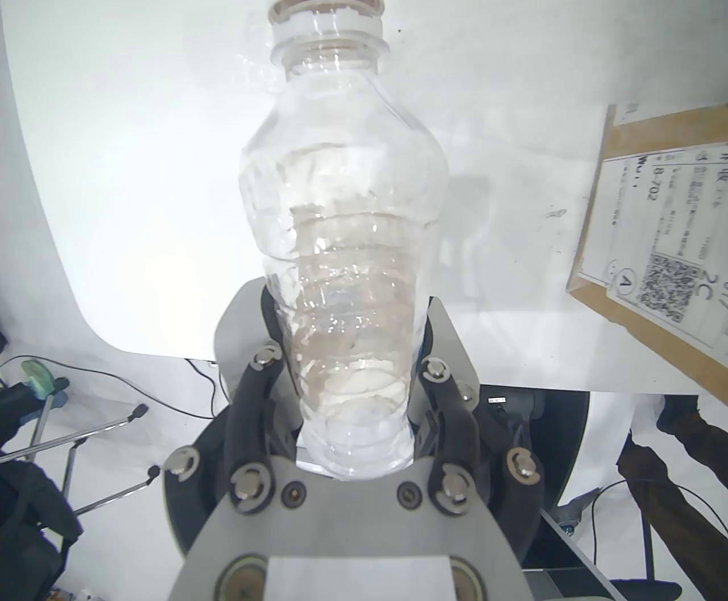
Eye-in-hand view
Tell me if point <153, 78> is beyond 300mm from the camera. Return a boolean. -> False
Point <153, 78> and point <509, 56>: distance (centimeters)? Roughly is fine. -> 23cm
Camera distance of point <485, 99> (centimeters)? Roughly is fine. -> 16cm
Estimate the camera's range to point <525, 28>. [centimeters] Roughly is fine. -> 14cm
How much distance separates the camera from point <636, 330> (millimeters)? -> 134mm
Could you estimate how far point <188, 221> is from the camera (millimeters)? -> 216mm
